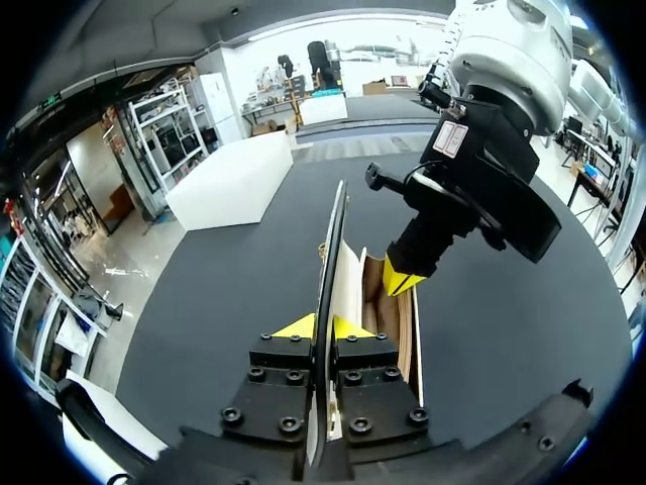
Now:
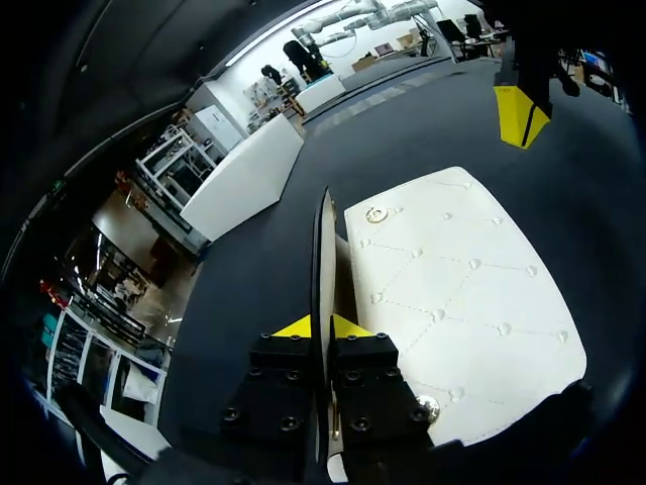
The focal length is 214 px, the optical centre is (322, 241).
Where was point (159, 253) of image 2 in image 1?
[118, 200]
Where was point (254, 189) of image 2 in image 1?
[241, 203]
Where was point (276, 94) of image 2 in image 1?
[281, 84]
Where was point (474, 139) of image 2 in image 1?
hidden
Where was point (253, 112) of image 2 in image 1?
[253, 94]
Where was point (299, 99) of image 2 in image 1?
[301, 108]
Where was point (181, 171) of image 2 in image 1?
[165, 128]
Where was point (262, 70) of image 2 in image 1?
[279, 58]
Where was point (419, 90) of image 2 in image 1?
[411, 157]
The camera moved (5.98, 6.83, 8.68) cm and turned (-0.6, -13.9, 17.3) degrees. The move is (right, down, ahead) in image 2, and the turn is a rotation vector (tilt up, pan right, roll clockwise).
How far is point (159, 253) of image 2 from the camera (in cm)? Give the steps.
In image 1: (118, 200)
Lens distortion: too large to triangulate
Depth by eye ~ 339.0 cm
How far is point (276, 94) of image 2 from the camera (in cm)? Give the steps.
In image 1: (281, 84)
Lens distortion: too large to triangulate
Depth by eye ~ 438.5 cm
